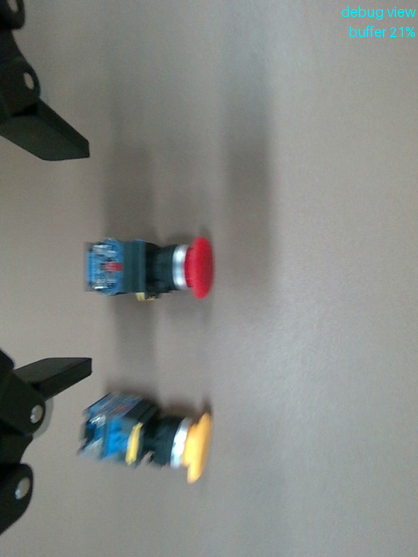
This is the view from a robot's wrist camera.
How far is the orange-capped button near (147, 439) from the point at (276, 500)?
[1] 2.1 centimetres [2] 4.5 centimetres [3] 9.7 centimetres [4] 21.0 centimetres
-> 3
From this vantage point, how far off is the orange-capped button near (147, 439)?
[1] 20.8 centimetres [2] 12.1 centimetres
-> 1
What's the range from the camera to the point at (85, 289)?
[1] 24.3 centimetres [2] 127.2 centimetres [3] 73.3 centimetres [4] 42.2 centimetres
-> 1
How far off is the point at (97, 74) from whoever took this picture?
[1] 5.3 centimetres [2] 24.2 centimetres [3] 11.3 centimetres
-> 2
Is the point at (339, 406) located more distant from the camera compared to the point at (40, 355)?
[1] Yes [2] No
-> 2
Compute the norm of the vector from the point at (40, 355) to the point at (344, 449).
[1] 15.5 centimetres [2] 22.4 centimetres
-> 2
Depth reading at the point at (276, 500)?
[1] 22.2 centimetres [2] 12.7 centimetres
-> 1
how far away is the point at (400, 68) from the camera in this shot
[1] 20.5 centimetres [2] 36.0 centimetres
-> 1
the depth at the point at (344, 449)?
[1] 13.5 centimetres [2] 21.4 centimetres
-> 2
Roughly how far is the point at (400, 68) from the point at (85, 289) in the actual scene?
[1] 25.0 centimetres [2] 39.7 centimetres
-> 1
